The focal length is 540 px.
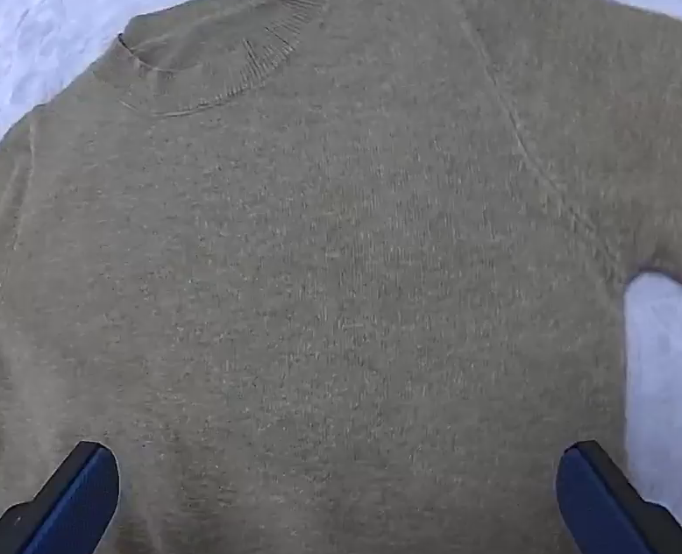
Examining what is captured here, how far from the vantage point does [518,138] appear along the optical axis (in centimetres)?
24.3

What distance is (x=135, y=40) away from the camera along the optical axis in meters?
0.335

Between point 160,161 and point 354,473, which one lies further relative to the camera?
point 160,161

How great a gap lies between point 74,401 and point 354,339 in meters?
0.186

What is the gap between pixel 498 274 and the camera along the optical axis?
0.235 m

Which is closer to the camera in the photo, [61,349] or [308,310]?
[308,310]

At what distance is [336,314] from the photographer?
257 mm

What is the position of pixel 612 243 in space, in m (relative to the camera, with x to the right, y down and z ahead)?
(0.120, -0.016, 0.217)

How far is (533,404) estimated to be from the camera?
21.7cm

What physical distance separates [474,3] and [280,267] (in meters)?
0.179

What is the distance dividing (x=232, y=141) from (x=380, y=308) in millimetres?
131

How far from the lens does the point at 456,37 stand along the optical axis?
0.856 feet

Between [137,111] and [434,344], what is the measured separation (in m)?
0.242

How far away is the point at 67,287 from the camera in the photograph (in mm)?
323

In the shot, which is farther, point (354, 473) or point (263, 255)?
point (263, 255)

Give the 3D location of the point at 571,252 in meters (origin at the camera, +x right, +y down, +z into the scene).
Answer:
(0.103, -0.012, 0.224)

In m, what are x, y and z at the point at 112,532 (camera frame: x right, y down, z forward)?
(-0.134, 0.149, 0.271)

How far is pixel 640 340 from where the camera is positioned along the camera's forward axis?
0.210 meters

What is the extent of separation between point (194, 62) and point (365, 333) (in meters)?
0.206

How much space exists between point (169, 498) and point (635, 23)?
0.356 metres

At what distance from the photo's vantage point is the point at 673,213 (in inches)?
8.15
